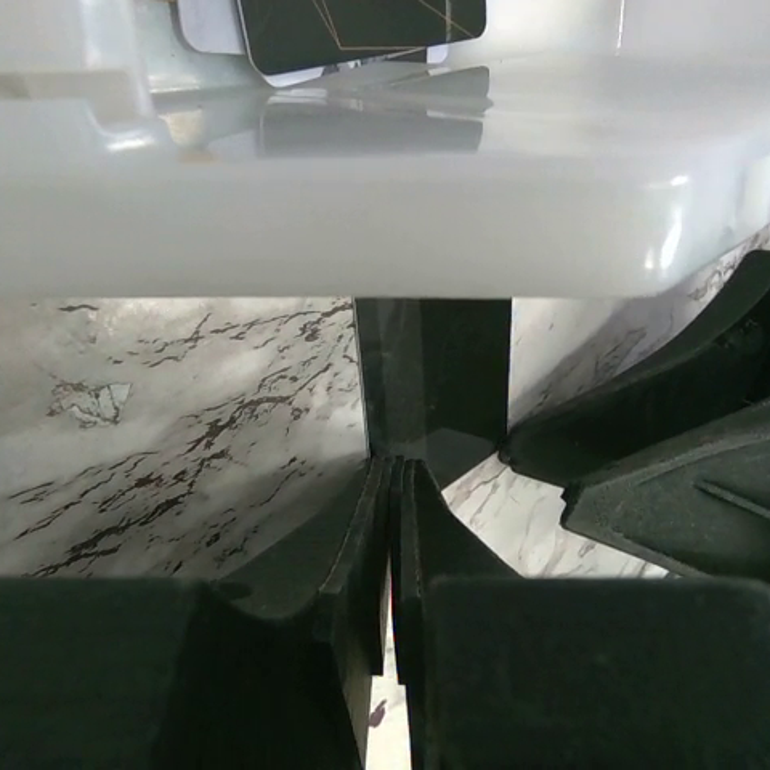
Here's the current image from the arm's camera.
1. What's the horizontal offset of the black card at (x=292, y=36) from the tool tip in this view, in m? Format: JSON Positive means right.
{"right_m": -0.013}
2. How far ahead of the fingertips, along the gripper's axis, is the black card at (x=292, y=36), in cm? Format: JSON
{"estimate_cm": 2.2}
